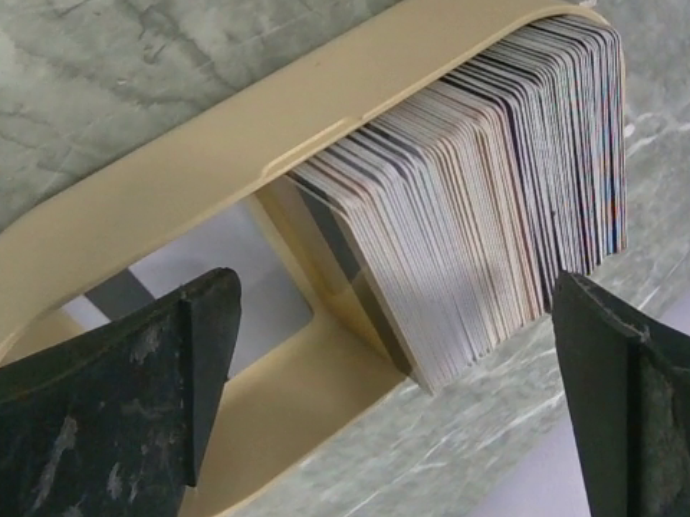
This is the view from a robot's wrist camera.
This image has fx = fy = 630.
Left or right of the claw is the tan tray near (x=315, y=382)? left
